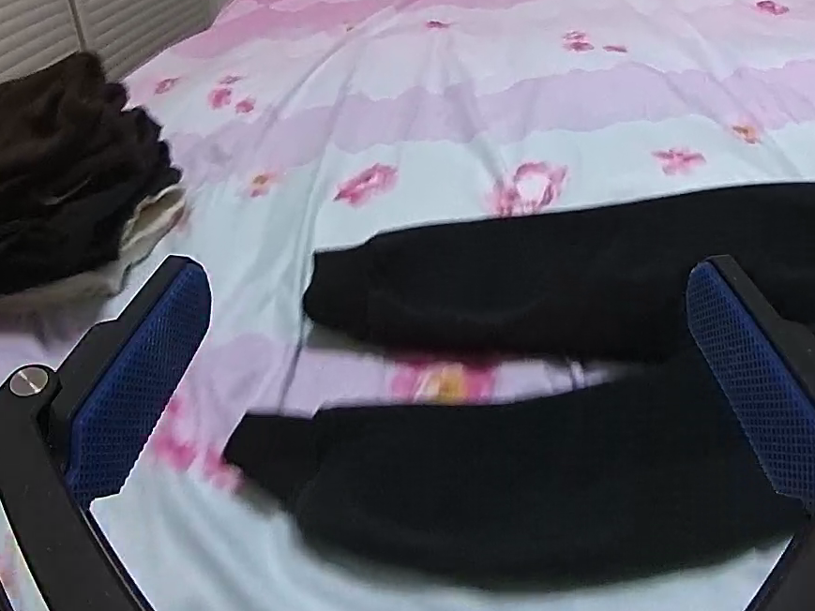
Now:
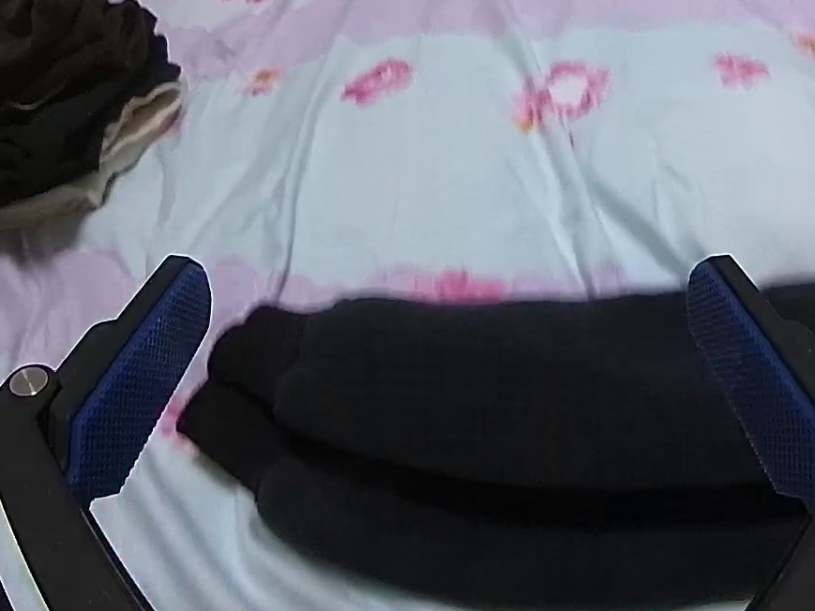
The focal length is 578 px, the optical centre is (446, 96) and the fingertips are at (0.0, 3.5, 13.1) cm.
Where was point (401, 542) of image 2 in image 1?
[420, 538]
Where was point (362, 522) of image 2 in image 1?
[386, 526]
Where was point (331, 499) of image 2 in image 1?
[359, 510]
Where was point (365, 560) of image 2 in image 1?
[391, 556]
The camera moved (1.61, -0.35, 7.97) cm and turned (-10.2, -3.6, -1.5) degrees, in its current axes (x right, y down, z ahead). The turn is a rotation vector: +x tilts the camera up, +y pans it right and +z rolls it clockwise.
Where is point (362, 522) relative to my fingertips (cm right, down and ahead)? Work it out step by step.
Match in image 1: (386, 526)
Lens distortion: too large to triangulate
Estimated depth ≈ 19.6 cm
Right of the camera ≈ -3.6 cm
Down from the camera ≈ 18.3 cm
Offset = (right, down, depth) − fingertips = (-3.6, 18.3, 19.6) − (0.0, 3.5, 13.1) = (-3.6, 14.8, 6.5) cm
Between the fingers? no
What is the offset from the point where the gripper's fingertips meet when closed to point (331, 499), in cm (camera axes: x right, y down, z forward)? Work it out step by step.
Match in image 1: (359, 510)
Lens distortion: too large to triangulate
Estimated depth ≈ 20.5 cm
Right of the camera ≈ -5.0 cm
Down from the camera ≈ 17.8 cm
Offset = (right, down, depth) − fingertips = (-5.0, 17.8, 20.5) − (0.0, 3.5, 13.1) = (-5.0, 14.3, 7.4) cm
Between the fingers? no
